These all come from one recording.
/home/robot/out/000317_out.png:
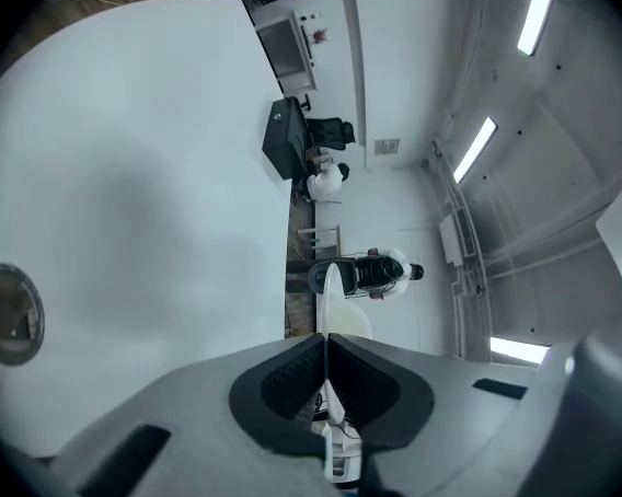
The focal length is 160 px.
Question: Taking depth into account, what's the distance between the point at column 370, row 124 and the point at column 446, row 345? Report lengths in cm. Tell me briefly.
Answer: ~412 centimeters

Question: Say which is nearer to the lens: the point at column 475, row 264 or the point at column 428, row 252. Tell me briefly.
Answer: That would be the point at column 475, row 264.

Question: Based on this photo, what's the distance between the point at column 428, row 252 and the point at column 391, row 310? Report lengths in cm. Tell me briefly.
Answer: They're about 129 centimeters apart.

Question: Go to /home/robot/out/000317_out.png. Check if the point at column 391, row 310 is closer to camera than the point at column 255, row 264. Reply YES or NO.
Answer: NO

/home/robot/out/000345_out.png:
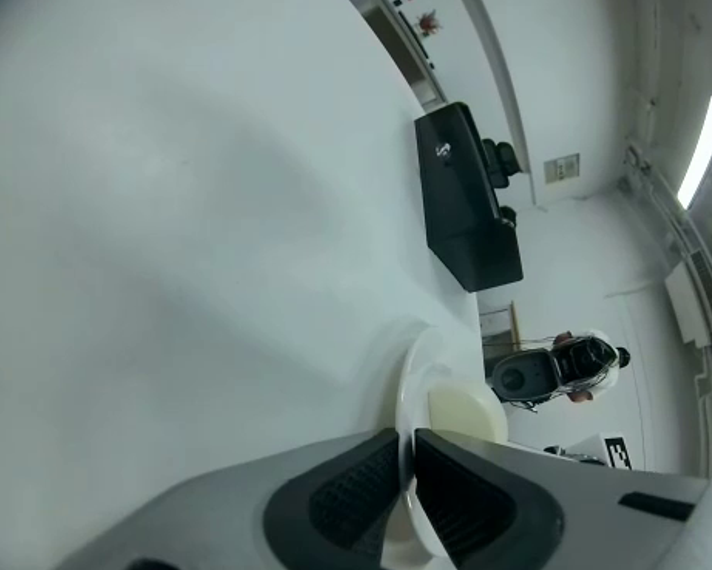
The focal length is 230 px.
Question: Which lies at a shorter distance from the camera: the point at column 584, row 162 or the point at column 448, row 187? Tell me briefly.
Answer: I'd say the point at column 448, row 187.

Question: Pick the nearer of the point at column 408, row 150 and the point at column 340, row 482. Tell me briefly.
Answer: The point at column 340, row 482 is nearer.

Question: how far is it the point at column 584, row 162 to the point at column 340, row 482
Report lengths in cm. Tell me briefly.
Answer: The distance is about 369 centimeters.

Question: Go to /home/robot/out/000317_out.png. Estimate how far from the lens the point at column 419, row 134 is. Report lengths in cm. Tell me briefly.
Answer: The point at column 419, row 134 sits about 239 centimeters away.

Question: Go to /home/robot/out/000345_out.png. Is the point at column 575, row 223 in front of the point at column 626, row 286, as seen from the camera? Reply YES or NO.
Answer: NO

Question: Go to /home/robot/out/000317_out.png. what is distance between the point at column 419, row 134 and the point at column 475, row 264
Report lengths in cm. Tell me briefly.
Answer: It comes to 252 centimeters.

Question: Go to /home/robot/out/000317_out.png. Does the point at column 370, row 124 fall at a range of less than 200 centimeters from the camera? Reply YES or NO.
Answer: NO

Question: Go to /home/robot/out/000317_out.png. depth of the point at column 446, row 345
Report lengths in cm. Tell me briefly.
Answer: Maybe 211 centimeters.

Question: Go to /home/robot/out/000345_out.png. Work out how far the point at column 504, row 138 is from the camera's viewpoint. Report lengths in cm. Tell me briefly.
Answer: 209 centimeters from the camera.

